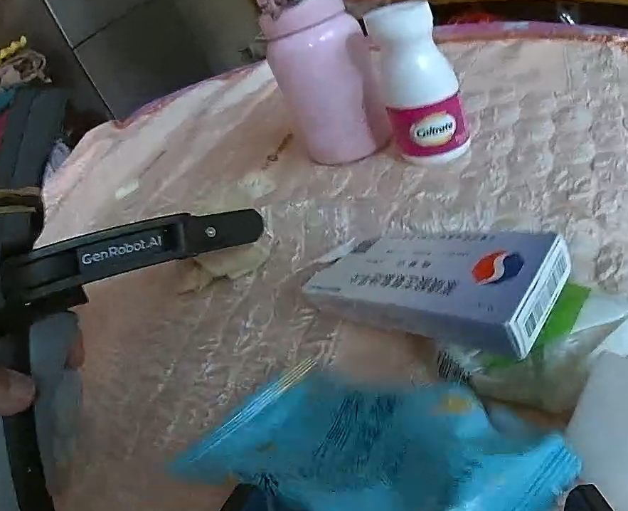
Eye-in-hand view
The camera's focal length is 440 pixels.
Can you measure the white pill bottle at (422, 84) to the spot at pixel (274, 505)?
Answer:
around 23.5 cm
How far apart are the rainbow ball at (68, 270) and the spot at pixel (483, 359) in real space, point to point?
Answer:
no rainbow ball in this image
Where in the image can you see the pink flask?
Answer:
(311, 84)
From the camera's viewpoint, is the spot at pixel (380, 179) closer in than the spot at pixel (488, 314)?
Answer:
no
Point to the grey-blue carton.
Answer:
(446, 290)
